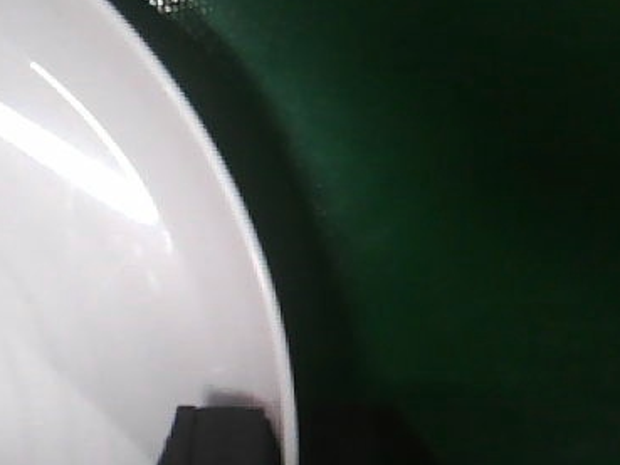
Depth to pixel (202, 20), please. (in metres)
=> About 0.124 metres.
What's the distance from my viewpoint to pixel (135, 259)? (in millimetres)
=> Around 127 millimetres.
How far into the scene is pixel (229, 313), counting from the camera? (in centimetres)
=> Roughly 11.3 centimetres.
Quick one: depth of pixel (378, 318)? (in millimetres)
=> Estimated at 128 millimetres.
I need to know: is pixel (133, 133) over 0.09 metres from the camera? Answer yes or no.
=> yes
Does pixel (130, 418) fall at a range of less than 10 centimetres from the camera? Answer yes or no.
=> no
